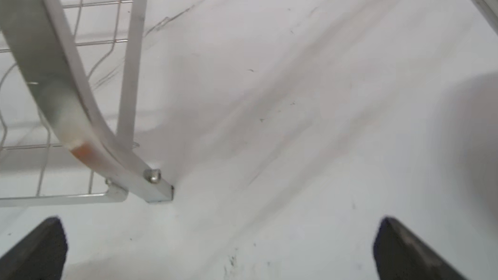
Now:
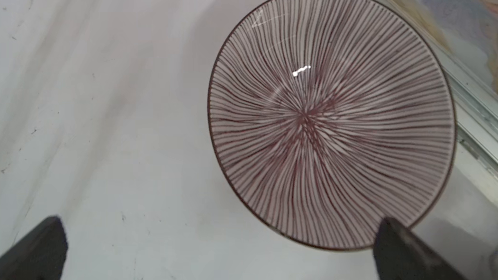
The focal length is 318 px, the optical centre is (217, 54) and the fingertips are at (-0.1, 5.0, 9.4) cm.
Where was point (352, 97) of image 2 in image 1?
out of view
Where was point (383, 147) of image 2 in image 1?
out of view
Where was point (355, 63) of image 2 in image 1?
out of view
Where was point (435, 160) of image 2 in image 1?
out of view
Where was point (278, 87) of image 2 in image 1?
out of view
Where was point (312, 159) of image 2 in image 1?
out of view
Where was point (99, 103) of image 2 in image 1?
[350, 108]
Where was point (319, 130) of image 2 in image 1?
out of view
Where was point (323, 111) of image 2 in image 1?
out of view
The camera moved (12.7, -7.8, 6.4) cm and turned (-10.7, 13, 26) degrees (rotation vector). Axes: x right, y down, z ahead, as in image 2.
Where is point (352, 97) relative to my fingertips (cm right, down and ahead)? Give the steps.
Same point in image 1: out of view, so can't triangulate
Depth by eye ≈ 18.4 cm
Right of the camera = (x − centre x) × depth ÷ focal length = (352 − 217) × 18.4 ÷ 318 = 7.8 cm
Down from the camera = (y − centre y) × depth ÷ focal length = (97 − 54) × 18.4 ÷ 318 = 2.5 cm
Offset = (right, down, depth) − fingertips = (7.8, 2.5, 18.4) − (-0.1, 5.0, 9.4) = (7.9, -2.5, 9.0) cm
Between the fingers? no
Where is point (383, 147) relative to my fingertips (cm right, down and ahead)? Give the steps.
Same point in image 1: out of view, so can't triangulate
Depth by eye ≈ 16.7 cm
Right of the camera ≈ 8.8 cm
Down from the camera ≈ 4.6 cm
Offset = (right, down, depth) − fingertips = (8.8, 4.6, 16.7) − (-0.1, 5.0, 9.4) = (8.9, -0.4, 7.3) cm
Between the fingers? no
